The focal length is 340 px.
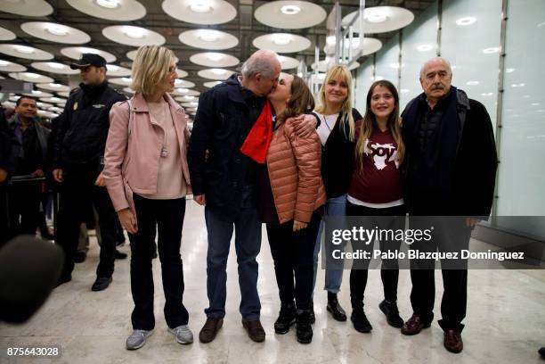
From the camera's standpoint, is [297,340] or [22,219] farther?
[22,219]

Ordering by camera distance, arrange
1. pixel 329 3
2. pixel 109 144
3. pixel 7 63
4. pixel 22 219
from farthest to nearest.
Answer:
1. pixel 7 63
2. pixel 329 3
3. pixel 22 219
4. pixel 109 144

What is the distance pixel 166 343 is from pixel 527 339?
7.44 ft

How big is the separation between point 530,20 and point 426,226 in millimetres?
3882

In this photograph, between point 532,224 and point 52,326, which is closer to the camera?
point 52,326

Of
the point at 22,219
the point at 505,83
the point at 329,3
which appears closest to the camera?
the point at 22,219

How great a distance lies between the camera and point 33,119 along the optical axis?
12.6 ft

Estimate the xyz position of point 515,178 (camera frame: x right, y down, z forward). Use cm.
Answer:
(331, -4, 465)

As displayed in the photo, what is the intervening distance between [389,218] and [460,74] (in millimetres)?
4746

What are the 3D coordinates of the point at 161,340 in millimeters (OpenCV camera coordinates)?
(-671, 956, 2059)

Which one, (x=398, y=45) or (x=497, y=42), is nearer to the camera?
(x=497, y=42)

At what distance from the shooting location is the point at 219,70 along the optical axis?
1042cm

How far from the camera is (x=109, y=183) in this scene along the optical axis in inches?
74.5

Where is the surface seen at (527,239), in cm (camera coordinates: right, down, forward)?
(317, 71, 422)

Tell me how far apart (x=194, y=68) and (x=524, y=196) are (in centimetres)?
1244

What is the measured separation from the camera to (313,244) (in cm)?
213

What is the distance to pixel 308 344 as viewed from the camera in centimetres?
205

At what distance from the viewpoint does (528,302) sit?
2764mm

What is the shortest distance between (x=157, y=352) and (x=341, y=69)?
209cm

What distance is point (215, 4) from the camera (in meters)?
5.36

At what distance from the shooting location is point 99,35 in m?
11.0

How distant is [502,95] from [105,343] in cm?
551

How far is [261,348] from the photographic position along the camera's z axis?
6.53 feet
